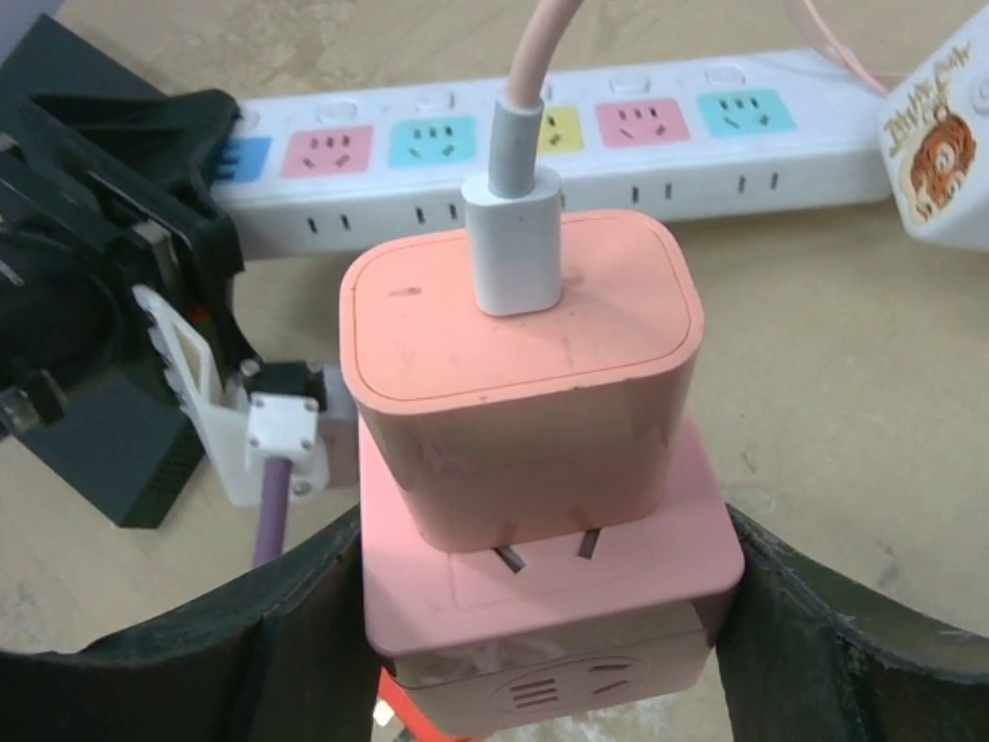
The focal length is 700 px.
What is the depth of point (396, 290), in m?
0.092
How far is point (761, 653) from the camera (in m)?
0.104
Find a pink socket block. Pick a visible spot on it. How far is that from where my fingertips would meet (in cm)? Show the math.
Where the fingertips would meet: pixel (554, 522), depth ~ 14.8 cm
Pink socket block: pixel (330, 152), depth ~ 27.4 cm
Forward = object depth - fingertip depth = 27.4 - 14.8 = 12.6 cm
Right of the fingertips ~ -9.0 cm
Down from the fingertips ~ -12.2 cm
Distance = sqrt(forward**2 + right**2 + down**2) = sqrt(12.6**2 + (-9.0)**2 + (-12.2)**2) = 19.7 cm
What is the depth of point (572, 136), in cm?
27.4
